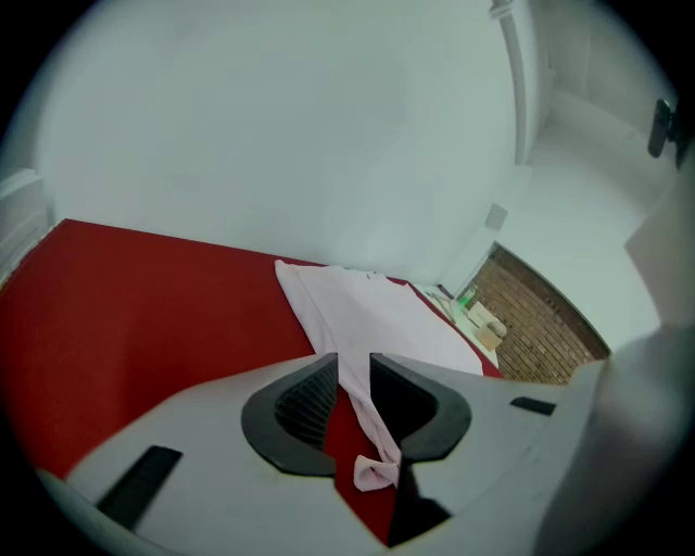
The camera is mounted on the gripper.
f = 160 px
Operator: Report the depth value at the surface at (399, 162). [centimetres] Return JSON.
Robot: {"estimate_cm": 37.9}
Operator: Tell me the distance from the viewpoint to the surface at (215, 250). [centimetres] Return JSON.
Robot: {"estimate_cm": 25.0}
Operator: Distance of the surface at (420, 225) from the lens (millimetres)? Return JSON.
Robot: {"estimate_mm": 624}
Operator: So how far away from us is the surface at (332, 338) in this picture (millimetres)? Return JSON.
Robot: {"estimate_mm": 221}
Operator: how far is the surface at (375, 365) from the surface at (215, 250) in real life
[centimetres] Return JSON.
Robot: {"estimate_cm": 32.2}
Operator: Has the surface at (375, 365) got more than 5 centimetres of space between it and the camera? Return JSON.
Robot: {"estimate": true}
